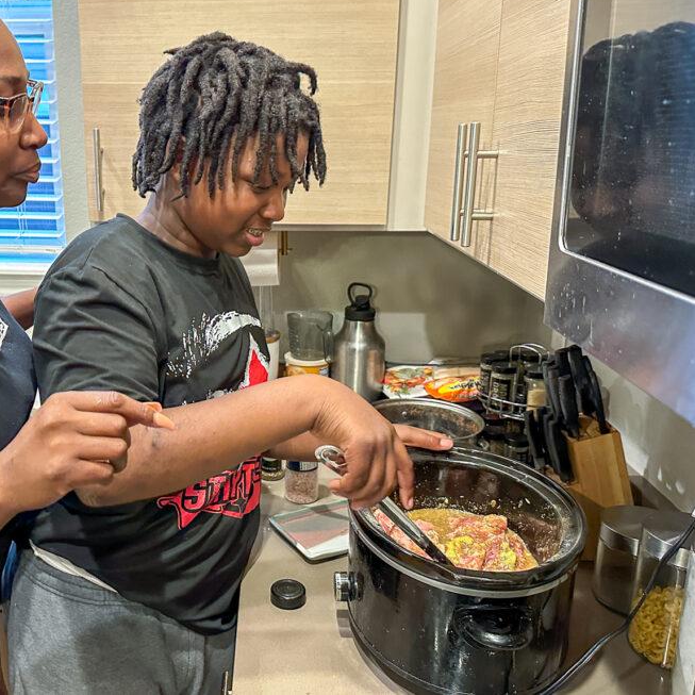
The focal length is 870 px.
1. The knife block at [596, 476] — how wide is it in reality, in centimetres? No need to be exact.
11 centimetres
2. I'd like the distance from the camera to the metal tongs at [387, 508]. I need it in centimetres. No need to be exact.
100 centimetres
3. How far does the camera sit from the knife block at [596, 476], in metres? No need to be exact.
1.17 metres
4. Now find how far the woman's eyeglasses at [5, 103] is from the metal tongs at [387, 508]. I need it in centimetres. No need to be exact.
62 centimetres
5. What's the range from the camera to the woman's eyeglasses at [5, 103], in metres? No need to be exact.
0.92 metres
